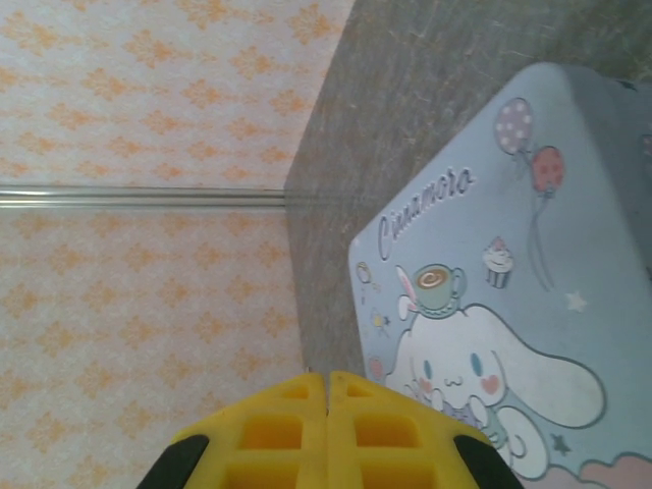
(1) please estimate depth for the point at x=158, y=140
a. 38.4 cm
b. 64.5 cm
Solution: b.
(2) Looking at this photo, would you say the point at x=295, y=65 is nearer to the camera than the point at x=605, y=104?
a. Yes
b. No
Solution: b.
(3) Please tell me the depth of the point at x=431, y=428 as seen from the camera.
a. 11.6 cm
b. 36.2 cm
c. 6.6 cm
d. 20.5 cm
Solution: c.
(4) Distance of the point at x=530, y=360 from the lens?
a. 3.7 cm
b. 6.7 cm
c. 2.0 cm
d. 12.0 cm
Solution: d.
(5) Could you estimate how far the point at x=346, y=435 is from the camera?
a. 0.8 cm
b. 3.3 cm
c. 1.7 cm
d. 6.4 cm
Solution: d.
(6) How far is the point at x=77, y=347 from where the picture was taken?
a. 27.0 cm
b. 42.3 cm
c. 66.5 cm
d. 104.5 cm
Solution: c.
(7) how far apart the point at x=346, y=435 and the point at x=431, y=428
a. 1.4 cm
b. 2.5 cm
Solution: a.
